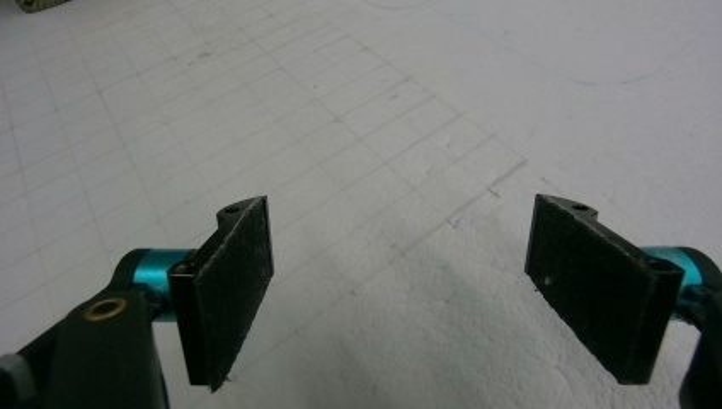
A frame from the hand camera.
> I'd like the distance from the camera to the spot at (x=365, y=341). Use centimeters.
Around 12.4 centimeters.
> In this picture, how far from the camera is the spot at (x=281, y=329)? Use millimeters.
Around 128 millimeters.
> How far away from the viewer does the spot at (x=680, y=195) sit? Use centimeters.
Around 14.6 centimeters.
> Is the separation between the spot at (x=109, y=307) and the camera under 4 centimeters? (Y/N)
N.
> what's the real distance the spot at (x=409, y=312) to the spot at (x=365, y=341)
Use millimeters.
Around 18 millimeters.
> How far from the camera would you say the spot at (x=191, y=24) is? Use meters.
Around 0.257 meters.
